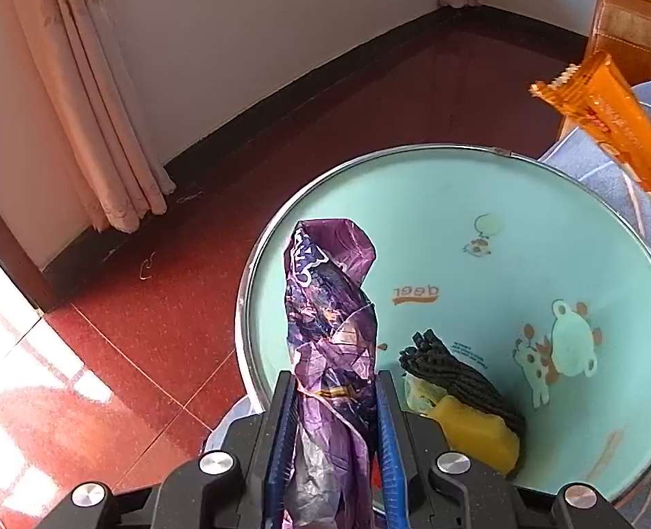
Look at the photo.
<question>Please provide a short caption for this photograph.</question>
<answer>Gripper holding a crumpled wrapper over a bin</answer>
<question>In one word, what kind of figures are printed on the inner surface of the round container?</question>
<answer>Animals</answer>
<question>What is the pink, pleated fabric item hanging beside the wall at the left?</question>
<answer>A curtain</answer>
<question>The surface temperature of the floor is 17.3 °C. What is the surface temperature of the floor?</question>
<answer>17.3 °C</answer>
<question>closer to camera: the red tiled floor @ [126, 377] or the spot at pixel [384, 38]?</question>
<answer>The red tiled floor @ [126, 377].</answer>
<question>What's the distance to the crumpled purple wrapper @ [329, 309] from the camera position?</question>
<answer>Approx. 13.2 cm.</answer>
